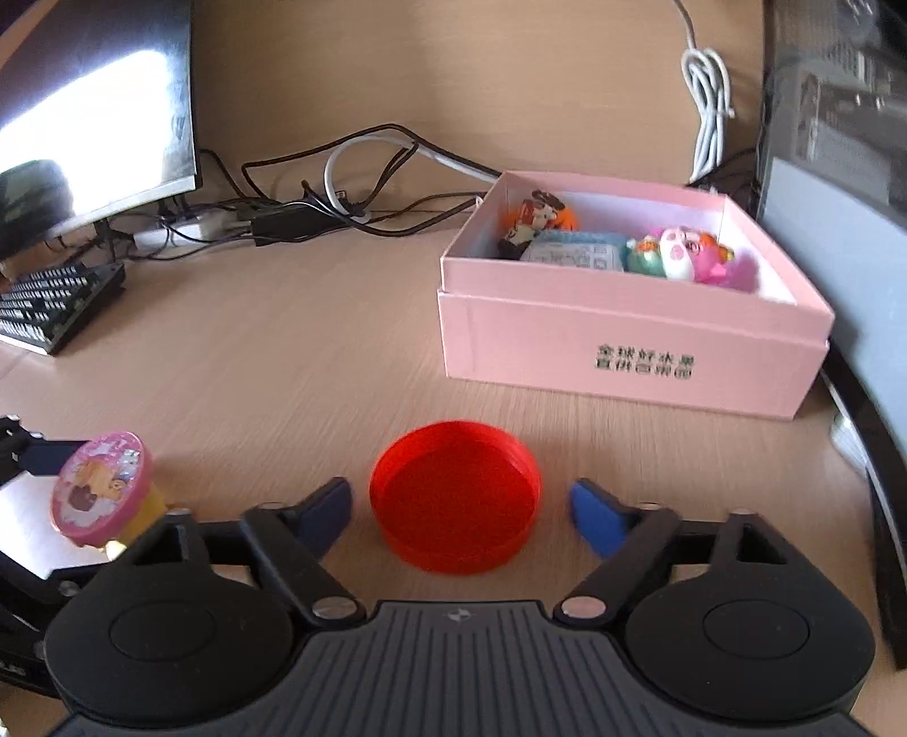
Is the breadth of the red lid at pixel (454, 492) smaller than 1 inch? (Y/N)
N.
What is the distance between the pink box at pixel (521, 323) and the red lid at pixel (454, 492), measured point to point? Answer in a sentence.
The vector from the pink box at pixel (521, 323) to the red lid at pixel (454, 492) has a length of 3.3 inches.
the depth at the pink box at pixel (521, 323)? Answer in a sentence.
The pink box at pixel (521, 323) sits 7.3 inches from the camera.
